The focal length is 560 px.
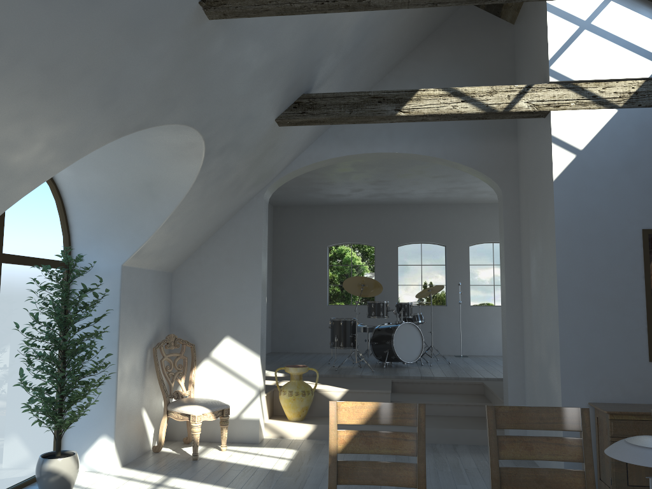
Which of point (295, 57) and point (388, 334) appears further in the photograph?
point (388, 334)

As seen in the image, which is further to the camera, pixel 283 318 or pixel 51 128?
pixel 283 318

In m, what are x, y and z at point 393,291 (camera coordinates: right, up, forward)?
(1.33, -0.92, 11.09)

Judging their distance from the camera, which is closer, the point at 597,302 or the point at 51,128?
the point at 51,128

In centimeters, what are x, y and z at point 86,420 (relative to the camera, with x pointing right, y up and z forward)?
(-213, -156, 502)

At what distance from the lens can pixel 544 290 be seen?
497 cm

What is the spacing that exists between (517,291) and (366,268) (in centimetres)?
560

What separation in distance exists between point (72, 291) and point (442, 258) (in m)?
8.06

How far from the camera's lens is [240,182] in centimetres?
561

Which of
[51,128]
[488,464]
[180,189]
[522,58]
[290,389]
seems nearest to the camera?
[51,128]

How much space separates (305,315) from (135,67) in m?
8.49

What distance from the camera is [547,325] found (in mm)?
4870

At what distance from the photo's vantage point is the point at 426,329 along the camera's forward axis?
10.9 m

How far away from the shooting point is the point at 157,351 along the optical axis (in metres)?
5.88

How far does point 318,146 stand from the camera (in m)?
6.24

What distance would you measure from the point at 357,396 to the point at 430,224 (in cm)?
530

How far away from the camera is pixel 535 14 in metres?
5.20

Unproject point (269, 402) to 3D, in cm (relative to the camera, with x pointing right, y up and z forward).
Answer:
(-65, -181, 647)

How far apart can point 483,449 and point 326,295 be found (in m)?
5.80

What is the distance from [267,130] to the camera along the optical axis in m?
5.08

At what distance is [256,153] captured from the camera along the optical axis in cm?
533

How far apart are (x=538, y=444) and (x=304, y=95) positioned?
348cm

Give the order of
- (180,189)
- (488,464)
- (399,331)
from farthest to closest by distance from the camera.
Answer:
(399,331)
(488,464)
(180,189)
